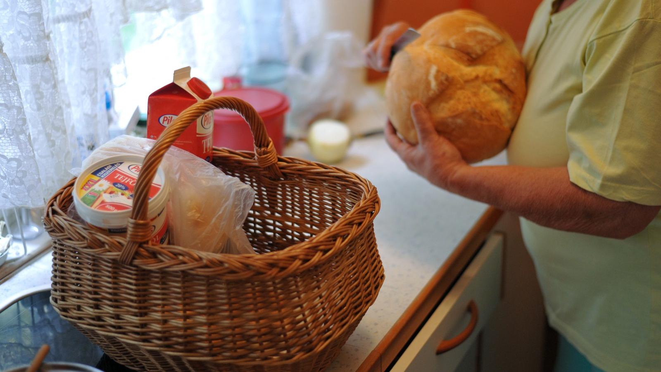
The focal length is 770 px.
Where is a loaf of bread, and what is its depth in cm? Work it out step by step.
Position in the image: (459, 83)
Opposite edges: (421, 28), (504, 147)
Span in pixels = √((504 - 421)² + (147 - 28)²) = 145 px
Actual span ≈ 24.7 cm
Distance from the camera = focal length × actual span / span in pixels = 770 × 24.7 / 145 = 131.2 cm
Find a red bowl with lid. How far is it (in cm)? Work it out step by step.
Position in the image: (238, 127)
Opposite edges: (213, 128), (289, 105)
Span in pixels = √((289 - 213)² + (128 - 105)²) = 79 px
Actual span ≈ 15.8 cm
Distance from the camera = focal length × actual span / span in pixels = 770 × 15.8 / 79 = 154.0 cm
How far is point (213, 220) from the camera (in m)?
1.113
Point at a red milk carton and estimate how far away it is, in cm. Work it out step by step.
Position in the image: (174, 106)
Opposite edges: (169, 83), (207, 160)
Span in pixels = √((207 - 169)² + (160 - 83)²) = 86 px
Actual span ≈ 12.8 cm
Distance from the camera = focal length × actual span / span in pixels = 770 × 12.8 / 86 = 114.6 cm
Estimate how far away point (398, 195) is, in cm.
161.0
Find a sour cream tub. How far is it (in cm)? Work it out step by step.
Position in the image: (117, 196)
Opposite edges: (76, 179), (167, 215)
Span in pixels = √((167 - 76)² + (215 - 179)²) = 98 px
Actual span ≈ 12.9 cm
Distance from the camera = focal length × actual span / span in pixels = 770 × 12.9 / 98 = 101.4 cm
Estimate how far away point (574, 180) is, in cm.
115.0
